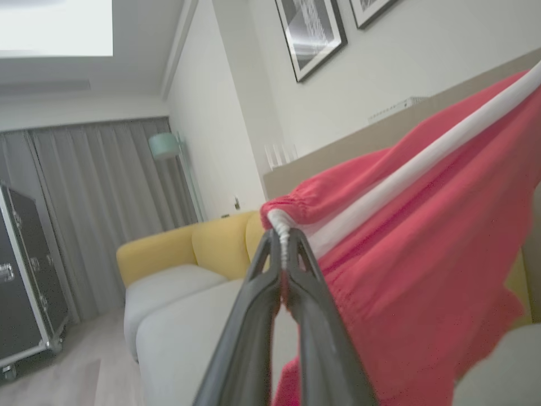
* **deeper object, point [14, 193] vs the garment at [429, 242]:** point [14, 193]
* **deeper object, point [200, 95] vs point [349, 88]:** point [200, 95]
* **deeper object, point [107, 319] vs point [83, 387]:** point [107, 319]
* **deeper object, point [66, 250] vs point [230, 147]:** point [66, 250]
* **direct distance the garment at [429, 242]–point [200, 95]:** 259 centimeters
